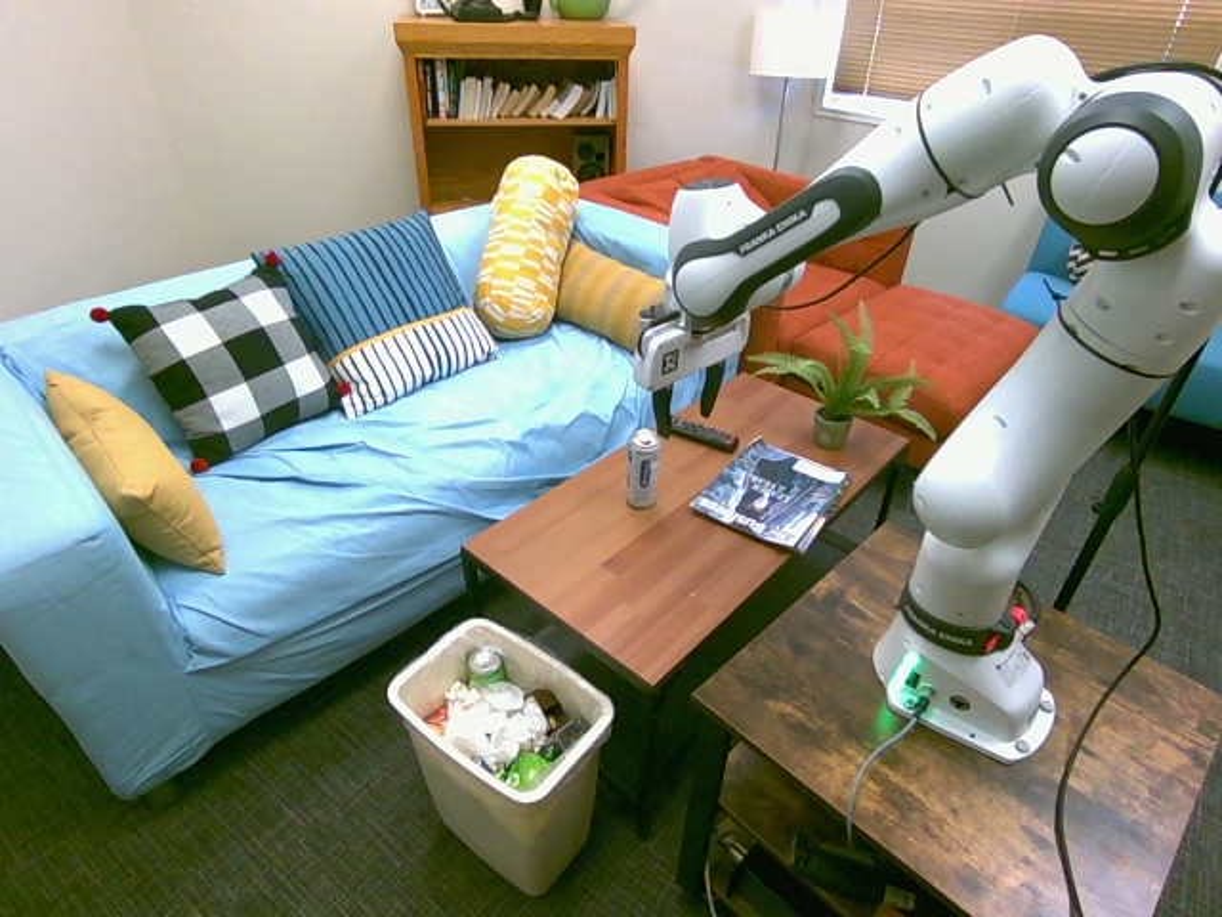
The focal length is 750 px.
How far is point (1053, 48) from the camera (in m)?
0.608
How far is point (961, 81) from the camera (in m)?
0.647
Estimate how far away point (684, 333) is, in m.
0.989
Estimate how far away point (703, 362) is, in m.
1.045
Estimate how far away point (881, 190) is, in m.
0.702
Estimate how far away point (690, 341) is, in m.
1.008
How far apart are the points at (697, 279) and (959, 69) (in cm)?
30.3
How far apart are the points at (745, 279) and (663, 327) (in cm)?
19.5
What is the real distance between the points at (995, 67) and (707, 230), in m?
0.350
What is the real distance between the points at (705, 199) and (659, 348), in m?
0.188
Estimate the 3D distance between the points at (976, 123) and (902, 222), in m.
0.110
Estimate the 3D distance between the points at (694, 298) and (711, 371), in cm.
26.6
